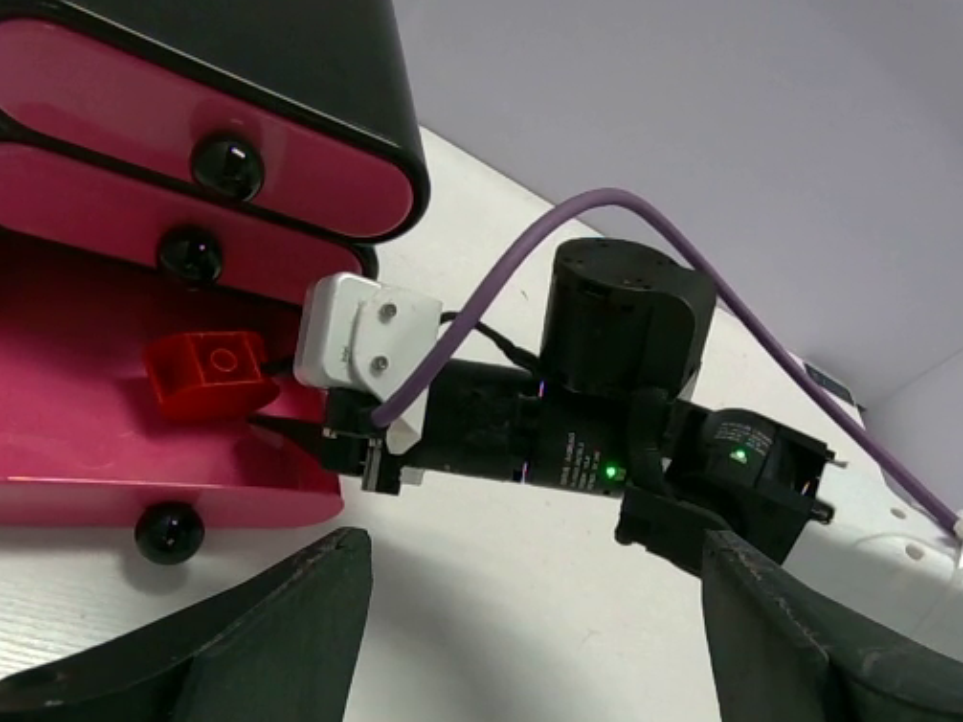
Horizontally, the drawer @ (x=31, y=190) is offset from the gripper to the left.
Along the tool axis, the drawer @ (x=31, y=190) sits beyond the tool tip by 20.9 cm.
